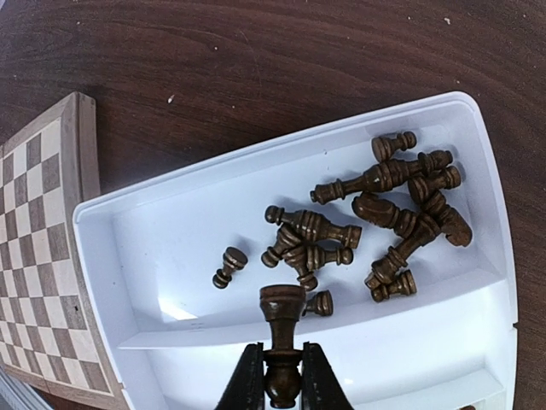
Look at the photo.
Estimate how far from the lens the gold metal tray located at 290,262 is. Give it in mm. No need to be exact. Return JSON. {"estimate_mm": null}
